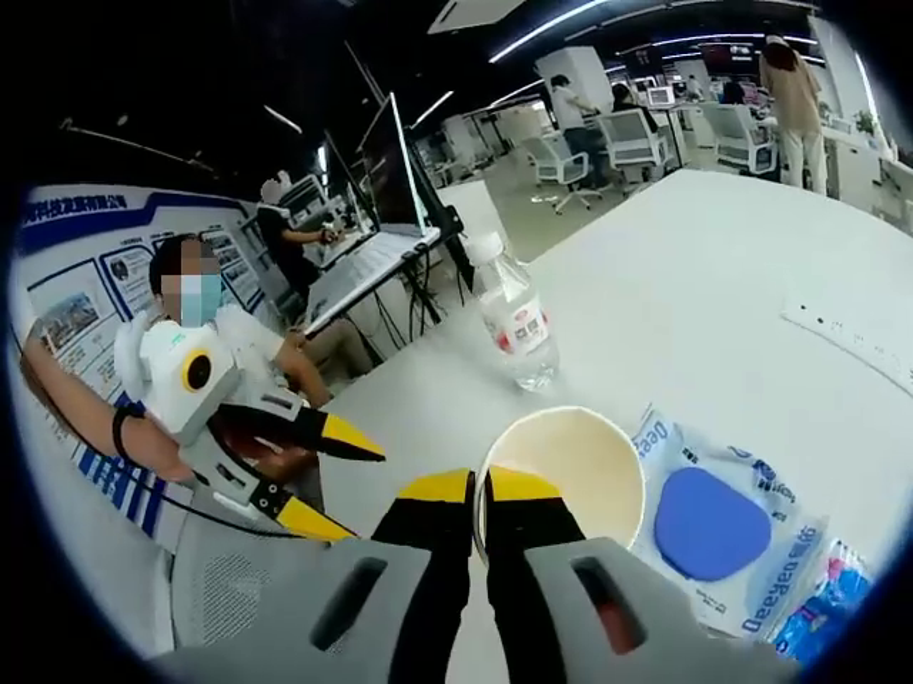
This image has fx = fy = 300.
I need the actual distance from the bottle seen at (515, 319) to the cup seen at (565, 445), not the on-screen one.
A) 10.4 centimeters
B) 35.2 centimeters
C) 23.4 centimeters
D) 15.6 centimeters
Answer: D
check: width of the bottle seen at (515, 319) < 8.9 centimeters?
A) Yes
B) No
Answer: A
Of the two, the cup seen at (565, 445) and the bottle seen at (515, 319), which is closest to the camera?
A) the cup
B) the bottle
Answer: A
